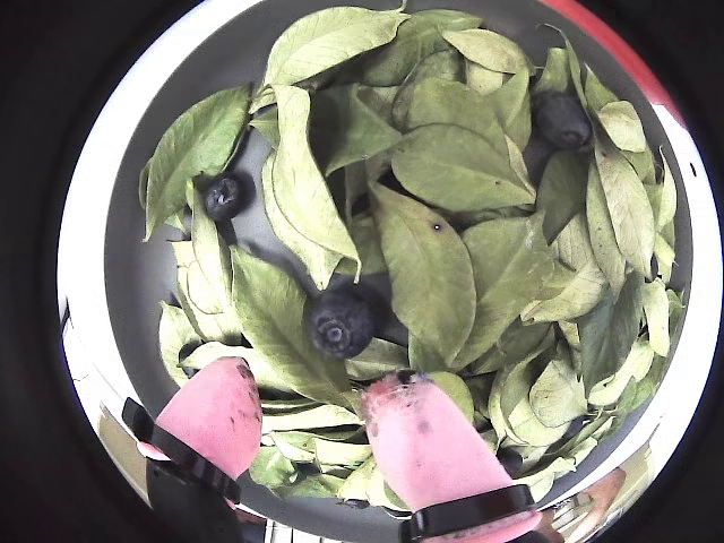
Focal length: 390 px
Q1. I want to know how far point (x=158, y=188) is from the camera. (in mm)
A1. 120

